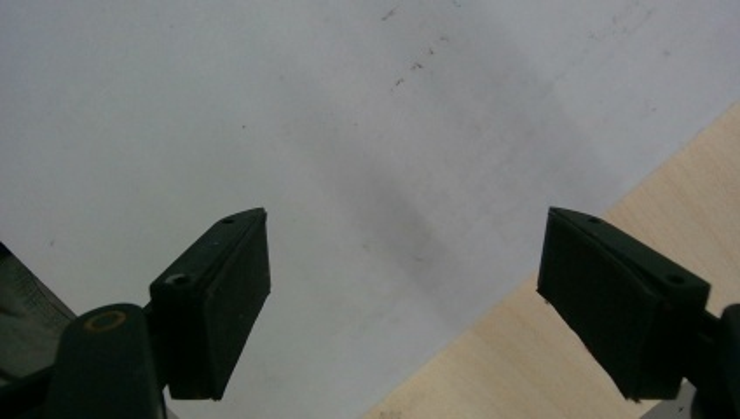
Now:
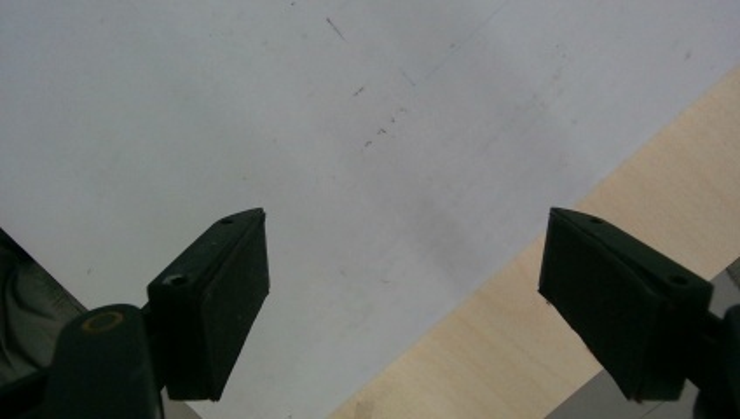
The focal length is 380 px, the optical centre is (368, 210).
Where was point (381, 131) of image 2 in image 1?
[416, 67]
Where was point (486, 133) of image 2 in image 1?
[550, 69]
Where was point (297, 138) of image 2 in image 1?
[310, 76]
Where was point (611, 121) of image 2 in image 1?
[717, 51]
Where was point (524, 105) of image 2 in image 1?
[600, 32]
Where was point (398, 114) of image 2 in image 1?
[438, 44]
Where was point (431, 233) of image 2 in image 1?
[479, 197]
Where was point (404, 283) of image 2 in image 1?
[443, 262]
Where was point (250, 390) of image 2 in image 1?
[249, 394]
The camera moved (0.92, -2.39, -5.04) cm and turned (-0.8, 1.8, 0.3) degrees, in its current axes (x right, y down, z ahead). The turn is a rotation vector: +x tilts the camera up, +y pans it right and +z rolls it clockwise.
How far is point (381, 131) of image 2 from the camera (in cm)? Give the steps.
In image 1: (416, 67)
Lens distortion: small
Corrected for the turn = (416, 67) rotated by (0.8, -1.8, -0.3) degrees = (403, 61)
Shift in y = 61 - 131 = -70 px
Pixels from centre = 61 - 210 = -149 px
Depth = (focal length * move down - pixels from centre * move ahead) / shift = (380 * (-2.39) - (-149) * (-5.04)) / (-70) = (-908.2 - 750.96) / (-70) = -1659.16 / (-70) = 23.7 cm
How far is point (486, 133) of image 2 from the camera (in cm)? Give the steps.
In image 1: (550, 69)
Lens distortion: small
Corrected for the turn = (550, 69) rotated by (0.8, -1.8, -0.3) degrees = (536, 64)
Shift in y = 64 - 133 = -69 px
Pixels from centre = 64 - 210 = -146 px
Depth = (focal length * move down - pixels from centre * move ahead) / shift = (380 * (-2.39) - (-146) * (-5.04)) / (-69) = (-908.2 - 735.84) / (-69) = -1644.04 / (-69) = 23.8 cm
